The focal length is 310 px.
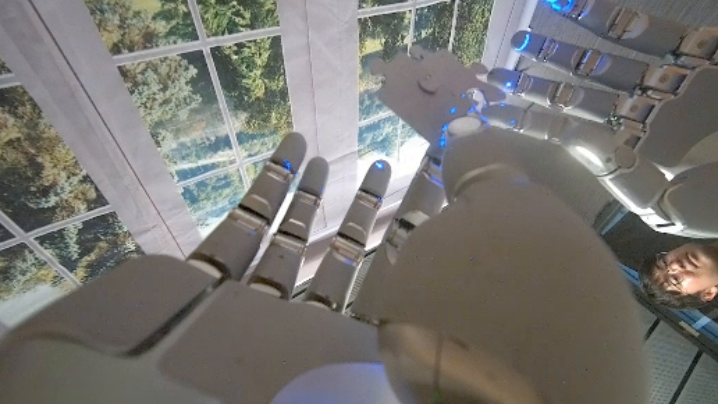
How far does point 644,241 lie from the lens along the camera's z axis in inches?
62.50

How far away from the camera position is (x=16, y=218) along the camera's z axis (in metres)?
0.44

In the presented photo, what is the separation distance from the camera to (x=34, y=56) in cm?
37.0

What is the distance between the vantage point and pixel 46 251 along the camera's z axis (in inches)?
19.13

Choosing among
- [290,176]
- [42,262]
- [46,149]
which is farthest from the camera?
[42,262]

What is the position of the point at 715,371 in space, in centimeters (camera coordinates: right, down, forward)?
(174.5, 76.7, 146.7)

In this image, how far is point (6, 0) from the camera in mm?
338

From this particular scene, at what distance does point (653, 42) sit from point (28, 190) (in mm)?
689

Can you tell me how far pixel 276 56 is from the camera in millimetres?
521

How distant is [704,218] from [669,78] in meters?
0.09

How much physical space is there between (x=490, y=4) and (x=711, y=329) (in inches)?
78.06

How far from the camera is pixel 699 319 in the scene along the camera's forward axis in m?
1.57

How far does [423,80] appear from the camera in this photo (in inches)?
5.47

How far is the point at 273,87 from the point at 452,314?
0.56m

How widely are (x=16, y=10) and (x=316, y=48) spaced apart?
36.0 centimetres

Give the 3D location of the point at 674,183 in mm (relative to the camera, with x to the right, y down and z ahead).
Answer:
(191, -10, 190)

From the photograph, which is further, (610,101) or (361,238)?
(610,101)

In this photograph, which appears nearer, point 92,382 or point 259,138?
point 92,382

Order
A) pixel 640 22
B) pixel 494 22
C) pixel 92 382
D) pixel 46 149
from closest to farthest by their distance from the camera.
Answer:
pixel 92 382 < pixel 640 22 < pixel 46 149 < pixel 494 22

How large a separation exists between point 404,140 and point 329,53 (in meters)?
0.31

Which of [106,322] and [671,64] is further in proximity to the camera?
[671,64]

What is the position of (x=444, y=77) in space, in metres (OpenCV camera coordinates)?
(0.038, -0.050, 0.142)

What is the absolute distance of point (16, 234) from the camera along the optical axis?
0.45 meters
